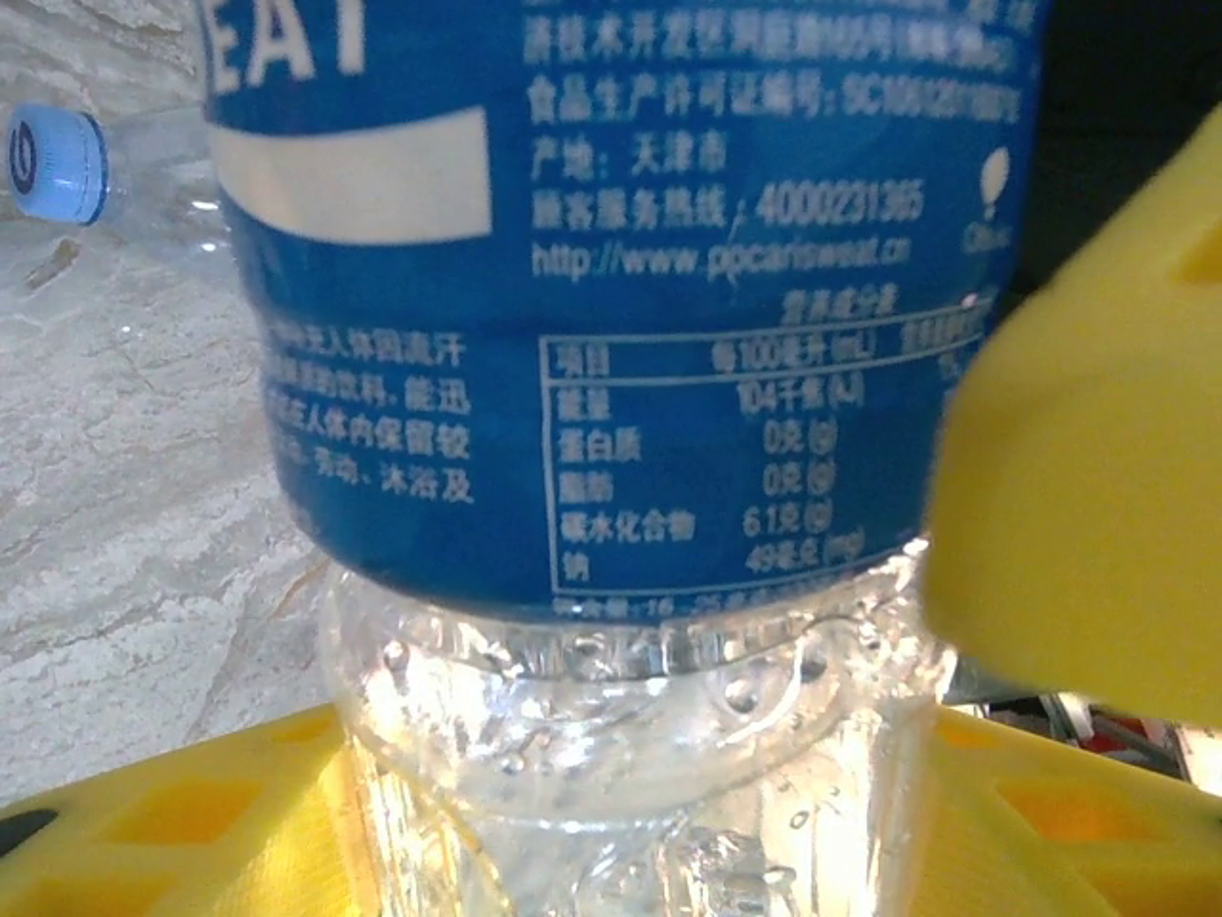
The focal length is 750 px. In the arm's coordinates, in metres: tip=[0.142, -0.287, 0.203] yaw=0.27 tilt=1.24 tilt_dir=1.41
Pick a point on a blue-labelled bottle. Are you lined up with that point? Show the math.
Blue-labelled bottle: pixel (631, 287)
Spot straight below the gripper: (71, 851)
Gap right in the image ≈ -0.045 m (as if seen from straight overhead; perspective puts the point's pixel right of the landing spot)
Gap up in the image ≈ 0.019 m
Image right, in the arm's axes = (cos(yaw), sin(yaw)) = (cos(0.27), sin(0.27)) = (0.964, 0.267)
Image up, in the arm's axes = (-sin(yaw), cos(yaw)) = (-0.267, 0.964)
Move = gap right · image right + gap up · image up = -0.045 · (0.964, 0.267) + 0.019 · (-0.267, 0.964) = (-0.048, 0.006) m
Goal = tip + move = (0.142, -0.287) + (-0.048, 0.006) = (0.094, -0.281) m
Distance to move = √((-0.048)² + 0.006²) = 0.048 m
Lined up (within 0.02 m)? 0.048 ≥ 0.02, so no
